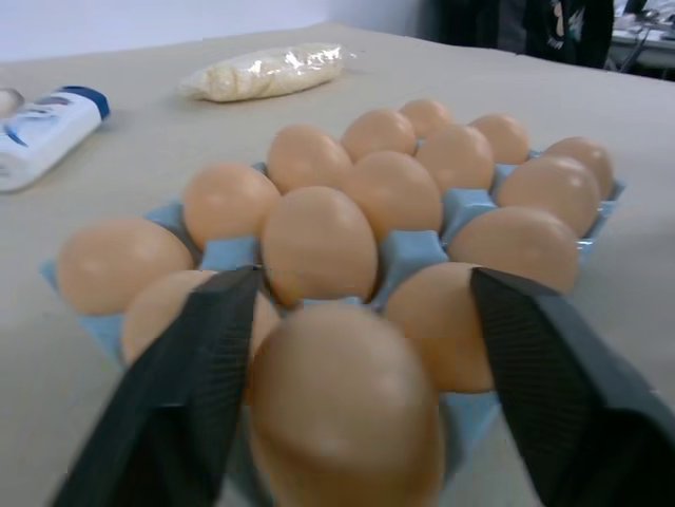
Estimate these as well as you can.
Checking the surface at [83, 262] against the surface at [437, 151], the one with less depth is the surface at [83, 262].
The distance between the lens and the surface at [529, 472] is 0.071 metres.
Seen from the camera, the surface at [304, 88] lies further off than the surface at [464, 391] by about 0.349 metres.
